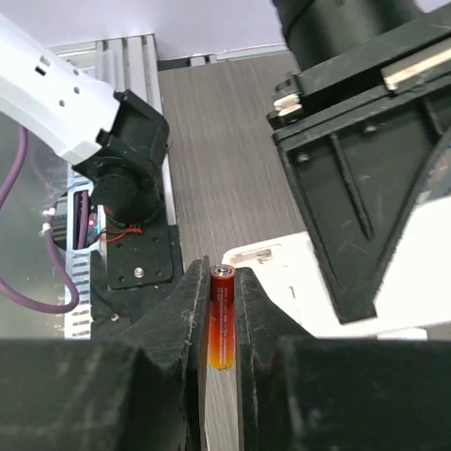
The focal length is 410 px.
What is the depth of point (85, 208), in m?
0.488
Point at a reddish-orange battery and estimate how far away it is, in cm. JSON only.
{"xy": [221, 287], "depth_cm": 12.4}
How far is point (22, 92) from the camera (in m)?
0.301
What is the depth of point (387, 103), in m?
0.160
